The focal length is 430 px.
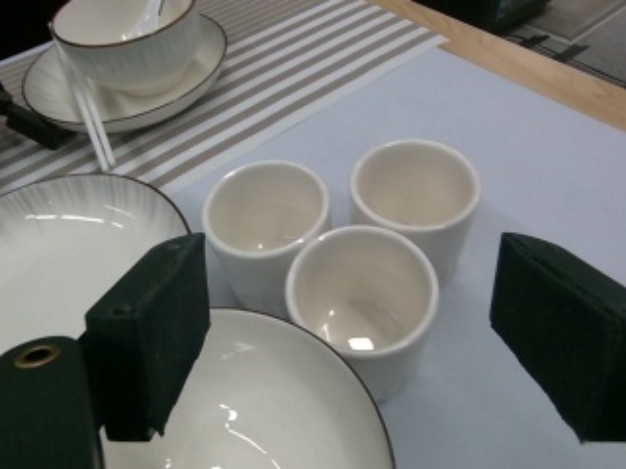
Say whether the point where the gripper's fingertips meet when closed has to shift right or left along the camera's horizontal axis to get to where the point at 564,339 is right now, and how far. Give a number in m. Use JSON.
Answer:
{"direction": "right", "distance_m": 0.035}

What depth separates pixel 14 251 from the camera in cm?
27.2

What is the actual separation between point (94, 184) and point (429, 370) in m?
0.233

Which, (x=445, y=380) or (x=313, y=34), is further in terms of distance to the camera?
(x=313, y=34)

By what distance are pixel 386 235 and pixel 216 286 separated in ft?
0.398

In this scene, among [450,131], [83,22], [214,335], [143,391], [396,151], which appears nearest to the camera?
[143,391]

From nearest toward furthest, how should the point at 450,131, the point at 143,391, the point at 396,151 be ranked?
1. the point at 143,391
2. the point at 396,151
3. the point at 450,131

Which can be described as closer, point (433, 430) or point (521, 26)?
point (433, 430)

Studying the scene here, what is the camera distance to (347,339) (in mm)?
228

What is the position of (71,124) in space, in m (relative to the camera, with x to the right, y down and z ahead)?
(-0.187, -0.086, 0.329)

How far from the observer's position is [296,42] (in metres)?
0.428

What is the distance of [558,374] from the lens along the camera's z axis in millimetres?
77

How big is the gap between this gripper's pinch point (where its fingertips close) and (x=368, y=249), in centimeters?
9.0

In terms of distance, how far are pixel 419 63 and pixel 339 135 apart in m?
0.122

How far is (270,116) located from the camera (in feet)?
1.180

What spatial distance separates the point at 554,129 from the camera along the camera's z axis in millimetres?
322

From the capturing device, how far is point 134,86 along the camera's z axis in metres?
0.346

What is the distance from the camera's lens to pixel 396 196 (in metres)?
0.249

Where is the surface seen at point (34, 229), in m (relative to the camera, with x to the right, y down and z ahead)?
(-0.181, -0.003, 0.276)

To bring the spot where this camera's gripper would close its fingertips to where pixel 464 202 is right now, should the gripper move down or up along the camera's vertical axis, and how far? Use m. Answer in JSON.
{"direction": "up", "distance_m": 0.022}

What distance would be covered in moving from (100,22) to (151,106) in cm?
9.2

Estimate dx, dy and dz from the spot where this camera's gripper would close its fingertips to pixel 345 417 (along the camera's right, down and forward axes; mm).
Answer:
(1, 54, 29)

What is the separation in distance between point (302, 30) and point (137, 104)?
7.37 inches

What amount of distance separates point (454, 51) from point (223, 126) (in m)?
0.252

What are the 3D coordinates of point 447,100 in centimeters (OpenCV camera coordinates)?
(11.2, -11.2, 35.4)

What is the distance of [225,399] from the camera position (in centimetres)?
17.3

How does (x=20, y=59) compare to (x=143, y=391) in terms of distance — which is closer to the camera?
(x=143, y=391)
